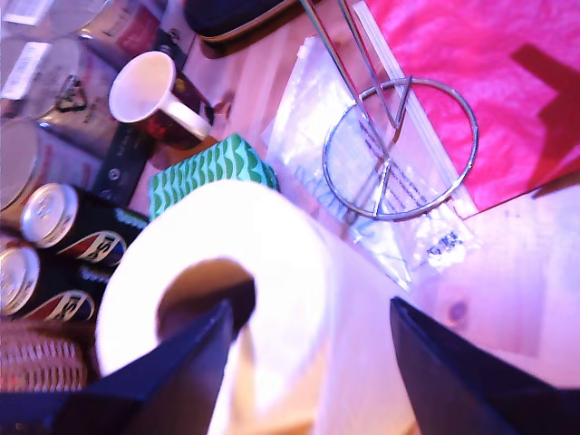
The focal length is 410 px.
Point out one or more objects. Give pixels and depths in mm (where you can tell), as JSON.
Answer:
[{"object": "cans", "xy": [77, 237], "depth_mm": 372}, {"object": "upright paper towel roll", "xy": [218, 300]}]

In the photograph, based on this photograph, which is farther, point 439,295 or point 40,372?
point 40,372

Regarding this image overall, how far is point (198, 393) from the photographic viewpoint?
10.3 centimetres

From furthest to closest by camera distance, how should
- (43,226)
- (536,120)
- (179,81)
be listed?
(179,81) → (43,226) → (536,120)

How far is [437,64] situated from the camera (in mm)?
374

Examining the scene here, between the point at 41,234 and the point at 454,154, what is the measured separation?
0.364m

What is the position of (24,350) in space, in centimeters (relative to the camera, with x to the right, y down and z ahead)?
(-24.6, 11.6, 37.2)

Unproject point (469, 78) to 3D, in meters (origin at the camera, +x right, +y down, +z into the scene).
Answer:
(0.151, -0.125, 0.358)

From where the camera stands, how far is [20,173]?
0.392 meters

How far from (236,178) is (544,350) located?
0.270 meters

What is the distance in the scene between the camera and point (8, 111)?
0.434 m

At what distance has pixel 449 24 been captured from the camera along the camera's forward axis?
0.380 metres

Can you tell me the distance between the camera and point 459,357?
91mm

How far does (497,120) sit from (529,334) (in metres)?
0.170

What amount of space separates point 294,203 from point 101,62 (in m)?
0.256

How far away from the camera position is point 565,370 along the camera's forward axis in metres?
0.272

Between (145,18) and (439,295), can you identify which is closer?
(439,295)

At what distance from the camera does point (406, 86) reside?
0.375 metres
